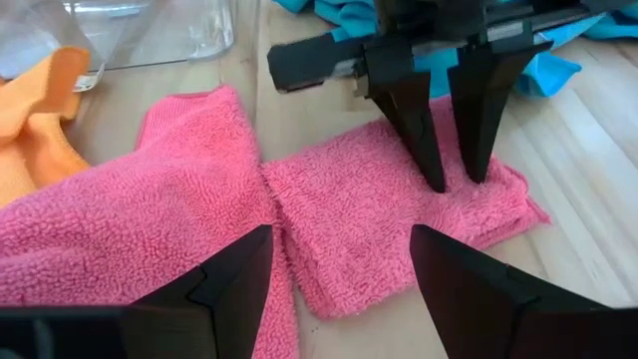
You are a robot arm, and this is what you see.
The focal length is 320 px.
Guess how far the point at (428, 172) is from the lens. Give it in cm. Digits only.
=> 18.3
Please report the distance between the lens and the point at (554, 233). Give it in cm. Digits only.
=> 18.7
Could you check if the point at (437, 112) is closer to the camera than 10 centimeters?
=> No.
